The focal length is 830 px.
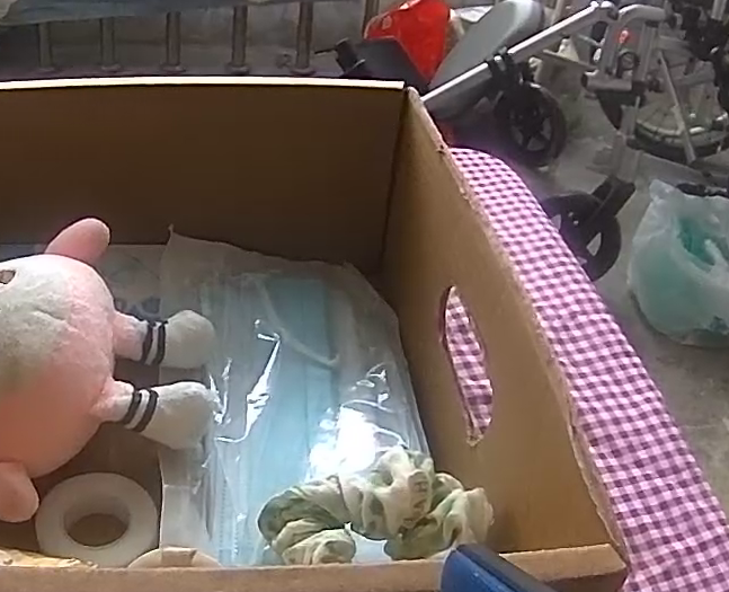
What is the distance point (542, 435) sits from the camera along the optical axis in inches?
10.14

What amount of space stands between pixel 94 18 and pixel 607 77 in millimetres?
1089

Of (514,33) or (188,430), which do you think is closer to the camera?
(188,430)

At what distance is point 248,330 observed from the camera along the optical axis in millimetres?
374

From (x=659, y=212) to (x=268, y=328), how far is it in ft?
3.31

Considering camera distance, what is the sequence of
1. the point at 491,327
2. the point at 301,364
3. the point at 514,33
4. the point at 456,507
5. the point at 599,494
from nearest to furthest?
the point at 599,494 < the point at 456,507 < the point at 491,327 < the point at 301,364 < the point at 514,33

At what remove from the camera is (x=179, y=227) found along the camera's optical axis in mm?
427

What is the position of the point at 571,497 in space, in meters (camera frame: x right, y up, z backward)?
(0.060, -0.055, -0.230)

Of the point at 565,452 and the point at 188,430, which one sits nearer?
the point at 565,452

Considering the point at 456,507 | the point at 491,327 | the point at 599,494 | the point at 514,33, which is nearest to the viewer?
the point at 599,494

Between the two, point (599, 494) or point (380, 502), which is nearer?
point (599, 494)

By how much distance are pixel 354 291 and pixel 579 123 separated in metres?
1.34

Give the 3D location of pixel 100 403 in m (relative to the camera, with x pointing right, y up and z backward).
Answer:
(-0.098, -0.040, -0.305)

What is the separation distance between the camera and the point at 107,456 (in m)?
0.32

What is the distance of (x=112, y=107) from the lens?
1.266 feet

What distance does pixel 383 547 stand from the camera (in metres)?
0.28

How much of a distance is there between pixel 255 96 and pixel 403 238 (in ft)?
0.33

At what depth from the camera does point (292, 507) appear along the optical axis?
290 mm

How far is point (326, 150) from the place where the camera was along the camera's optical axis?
420mm

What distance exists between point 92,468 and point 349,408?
0.358 feet

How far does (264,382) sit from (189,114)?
5.45 inches

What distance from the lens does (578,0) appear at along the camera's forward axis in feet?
4.92

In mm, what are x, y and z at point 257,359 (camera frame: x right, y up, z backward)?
(-46, -27, -361)
